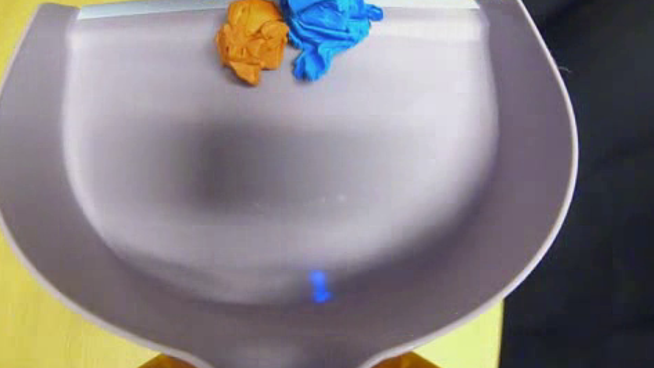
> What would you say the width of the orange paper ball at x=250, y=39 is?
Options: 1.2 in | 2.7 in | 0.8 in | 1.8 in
1.2 in
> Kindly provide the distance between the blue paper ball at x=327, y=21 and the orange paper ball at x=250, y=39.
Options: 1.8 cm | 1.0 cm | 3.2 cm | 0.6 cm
3.2 cm
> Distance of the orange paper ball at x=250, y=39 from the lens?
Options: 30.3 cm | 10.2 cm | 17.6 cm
17.6 cm
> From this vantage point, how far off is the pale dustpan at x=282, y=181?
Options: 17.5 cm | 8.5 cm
17.5 cm
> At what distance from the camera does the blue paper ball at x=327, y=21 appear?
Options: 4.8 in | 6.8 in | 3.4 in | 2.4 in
6.8 in
